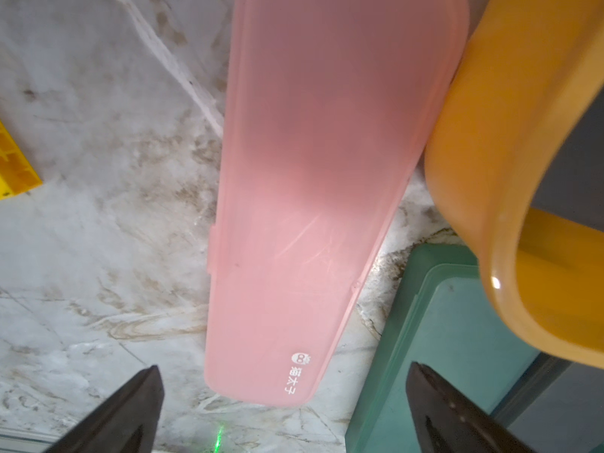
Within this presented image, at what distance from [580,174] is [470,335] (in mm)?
80

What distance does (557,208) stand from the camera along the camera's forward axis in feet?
0.311

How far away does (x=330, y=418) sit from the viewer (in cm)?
20.6

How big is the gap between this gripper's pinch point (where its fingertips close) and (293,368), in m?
0.063

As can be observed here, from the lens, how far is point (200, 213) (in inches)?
4.93

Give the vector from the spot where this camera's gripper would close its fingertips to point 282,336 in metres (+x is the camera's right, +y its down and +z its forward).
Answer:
(-0.005, 0.005, 0.049)

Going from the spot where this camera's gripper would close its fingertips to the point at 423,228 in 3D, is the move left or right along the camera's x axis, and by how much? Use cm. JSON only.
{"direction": "right", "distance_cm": 6.7}

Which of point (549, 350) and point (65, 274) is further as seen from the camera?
point (65, 274)

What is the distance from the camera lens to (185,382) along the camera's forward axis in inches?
7.21

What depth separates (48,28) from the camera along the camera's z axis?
0.298 ft

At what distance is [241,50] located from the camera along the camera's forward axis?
94mm

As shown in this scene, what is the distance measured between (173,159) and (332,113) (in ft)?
0.238

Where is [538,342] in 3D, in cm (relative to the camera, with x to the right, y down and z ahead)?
(6.3, 2.9, 7.2)

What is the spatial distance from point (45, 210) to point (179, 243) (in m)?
0.068

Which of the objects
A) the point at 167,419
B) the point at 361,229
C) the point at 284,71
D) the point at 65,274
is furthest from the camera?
the point at 167,419

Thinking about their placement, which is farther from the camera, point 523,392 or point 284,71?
point 523,392

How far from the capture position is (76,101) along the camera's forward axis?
0.101 metres

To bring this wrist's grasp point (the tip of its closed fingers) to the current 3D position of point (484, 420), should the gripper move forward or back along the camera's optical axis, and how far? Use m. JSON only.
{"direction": "back", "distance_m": 0.025}

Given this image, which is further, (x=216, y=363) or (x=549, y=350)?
(x=216, y=363)

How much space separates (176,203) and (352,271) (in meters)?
0.092

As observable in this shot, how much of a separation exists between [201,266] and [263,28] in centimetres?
10.8

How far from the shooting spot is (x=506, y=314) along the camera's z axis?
68 millimetres

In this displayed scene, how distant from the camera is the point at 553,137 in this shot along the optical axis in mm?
50

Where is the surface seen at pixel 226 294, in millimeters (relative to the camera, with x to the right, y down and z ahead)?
(-39, 33, 127)

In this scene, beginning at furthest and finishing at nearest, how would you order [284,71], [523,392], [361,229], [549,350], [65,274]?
[523,392] → [65,274] → [361,229] → [284,71] → [549,350]

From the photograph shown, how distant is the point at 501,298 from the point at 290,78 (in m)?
0.092

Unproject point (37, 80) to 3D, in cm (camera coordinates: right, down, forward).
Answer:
(-10.7, -5.6, 9.7)
